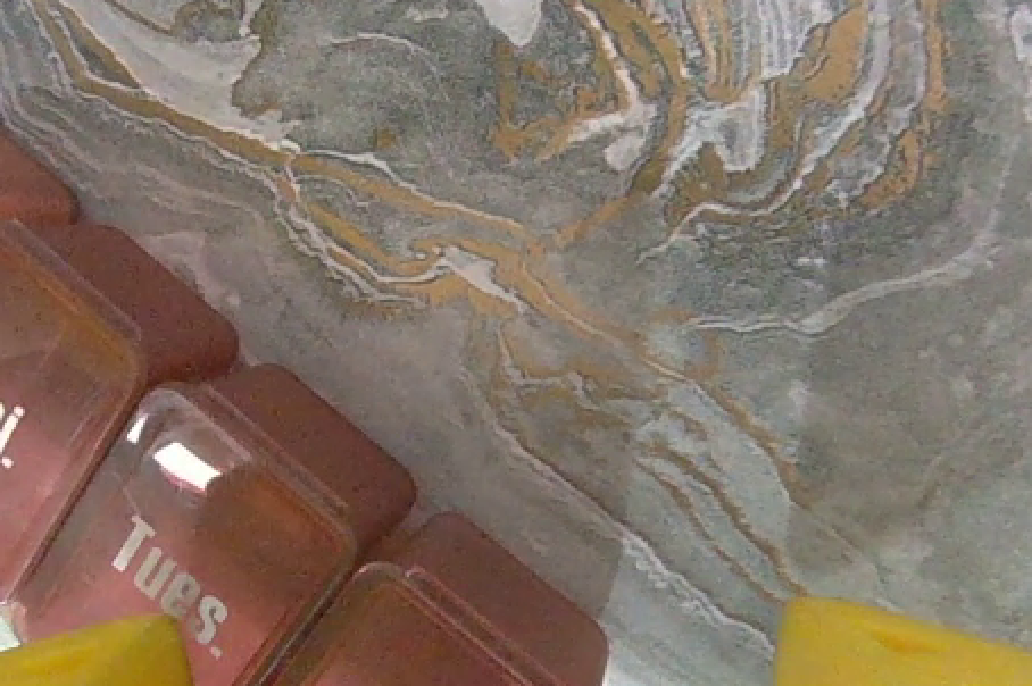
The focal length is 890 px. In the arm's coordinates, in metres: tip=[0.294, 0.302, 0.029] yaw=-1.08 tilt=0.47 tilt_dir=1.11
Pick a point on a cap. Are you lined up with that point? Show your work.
Cap: at (212, 521)
Where the gripper would land: (481, 648)
Error right in the image ≈ -0.026 m
Error up in the image ≈ 0.014 m
Image right, in the arm's axes = (cos(yaw), sin(yaw)) = (cos(-1.08), sin(-1.08)) = (0.471, -0.882)
Image up, in the arm's axes = (-sin(yaw), cos(yaw)) = (0.882, 0.471)
Move = error right × image right + error up × image up = -0.026 × (0.471, -0.882) + 0.014 × (0.882, 0.471) = (0.000, 0.030) m
Goal = tip + move = (0.294, 0.302) + (0.000, 0.030) = (0.294, 0.332) m
Distance to move = √(0.000² + 0.030²) = 0.030 m
Lined up (within 0.02 m)? 0.030 ≥ 0.02, so no
